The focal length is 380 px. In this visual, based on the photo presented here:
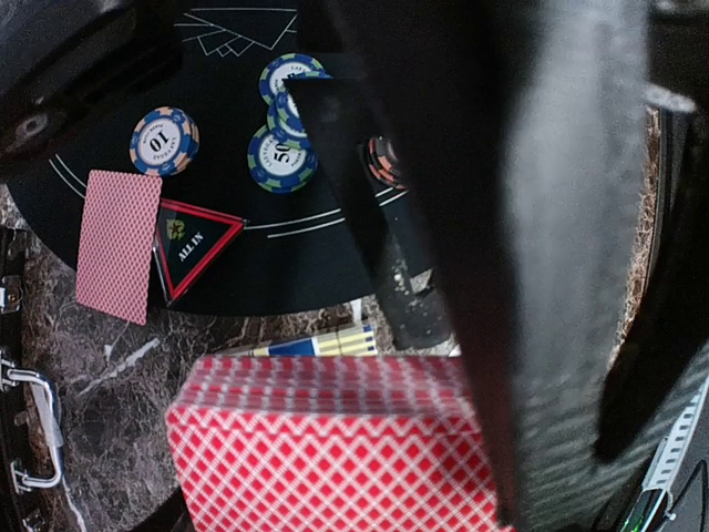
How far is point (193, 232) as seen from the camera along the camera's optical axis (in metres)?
0.20

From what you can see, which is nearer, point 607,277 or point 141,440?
point 607,277

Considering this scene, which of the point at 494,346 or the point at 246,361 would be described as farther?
the point at 246,361

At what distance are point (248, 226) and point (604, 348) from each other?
0.658ft

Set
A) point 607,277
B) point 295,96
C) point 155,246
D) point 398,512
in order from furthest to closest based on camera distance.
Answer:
1. point 155,246
2. point 295,96
3. point 398,512
4. point 607,277

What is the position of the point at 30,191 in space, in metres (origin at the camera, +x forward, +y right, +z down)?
(0.206, -0.228, -0.055)

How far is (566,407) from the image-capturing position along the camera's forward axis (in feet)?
0.09

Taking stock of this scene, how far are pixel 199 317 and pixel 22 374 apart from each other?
0.15 metres

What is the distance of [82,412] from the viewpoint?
0.21 metres

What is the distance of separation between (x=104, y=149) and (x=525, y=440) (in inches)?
10.42

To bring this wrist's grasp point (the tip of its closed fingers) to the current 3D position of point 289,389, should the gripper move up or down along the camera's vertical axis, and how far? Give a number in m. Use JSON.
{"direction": "up", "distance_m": 0.034}

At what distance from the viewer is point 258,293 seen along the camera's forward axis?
211 millimetres

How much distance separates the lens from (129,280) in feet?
0.66

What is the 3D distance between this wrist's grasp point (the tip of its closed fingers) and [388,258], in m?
0.06

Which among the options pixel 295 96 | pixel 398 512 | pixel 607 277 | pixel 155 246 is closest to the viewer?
pixel 607 277

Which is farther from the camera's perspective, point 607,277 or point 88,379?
point 88,379

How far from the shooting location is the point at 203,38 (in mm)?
205

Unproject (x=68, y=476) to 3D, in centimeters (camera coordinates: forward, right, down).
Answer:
(21.5, -22.1, 16.7)

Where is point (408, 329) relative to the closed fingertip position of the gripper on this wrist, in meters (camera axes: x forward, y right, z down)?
(0.012, 0.015, -0.037)

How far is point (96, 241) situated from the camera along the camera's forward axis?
20.3 centimetres

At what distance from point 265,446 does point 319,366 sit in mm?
18

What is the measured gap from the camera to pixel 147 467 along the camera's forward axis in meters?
0.22

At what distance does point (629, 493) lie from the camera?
8.79 inches

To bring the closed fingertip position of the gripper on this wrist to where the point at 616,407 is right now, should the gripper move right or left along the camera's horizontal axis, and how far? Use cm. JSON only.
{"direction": "right", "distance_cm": 3.2}

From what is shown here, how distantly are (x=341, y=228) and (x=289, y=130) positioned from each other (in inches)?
2.45

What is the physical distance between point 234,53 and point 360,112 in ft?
0.54

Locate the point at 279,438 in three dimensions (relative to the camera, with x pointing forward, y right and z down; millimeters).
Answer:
(53, -10, 26)
